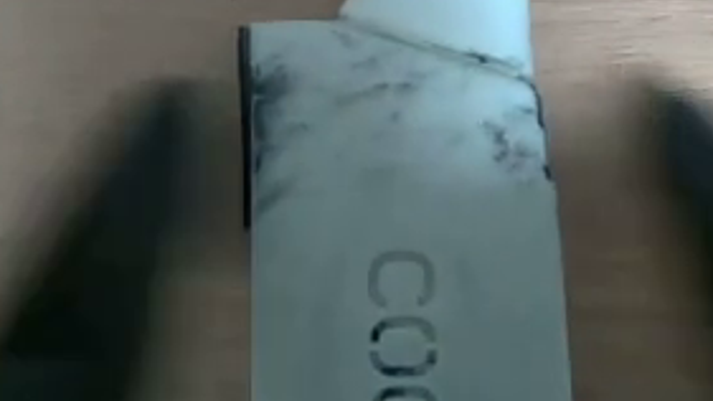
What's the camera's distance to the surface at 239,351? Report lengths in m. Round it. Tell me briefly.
The estimated depth of the surface at 239,351 from the camera is 0.13 m.
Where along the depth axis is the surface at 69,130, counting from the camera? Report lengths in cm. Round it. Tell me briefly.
Along the camera's viewing axis, the surface at 69,130 is 14 cm out.
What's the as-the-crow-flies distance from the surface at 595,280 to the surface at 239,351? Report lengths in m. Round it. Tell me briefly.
The straight-line distance between the surface at 595,280 and the surface at 239,351 is 0.06 m.
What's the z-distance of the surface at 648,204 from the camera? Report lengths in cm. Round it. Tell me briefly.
The camera is separated from the surface at 648,204 by 13 cm.
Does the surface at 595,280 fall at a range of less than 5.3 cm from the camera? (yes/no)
No.
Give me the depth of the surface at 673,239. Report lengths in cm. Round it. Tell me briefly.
The range from the camera to the surface at 673,239 is 13 cm.
